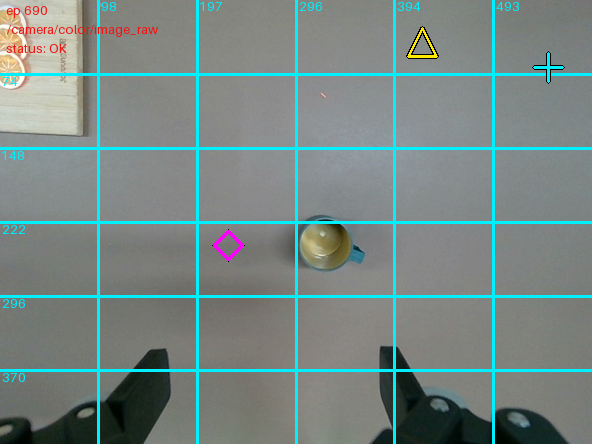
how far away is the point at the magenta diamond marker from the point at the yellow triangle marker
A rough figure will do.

That's roughly 480 millimetres.

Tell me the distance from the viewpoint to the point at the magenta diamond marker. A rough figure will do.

About 636 millimetres.

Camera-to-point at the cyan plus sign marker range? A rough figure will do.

I'd estimate 596 millimetres.

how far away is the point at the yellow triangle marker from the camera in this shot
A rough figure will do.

Looks like 595 millimetres.

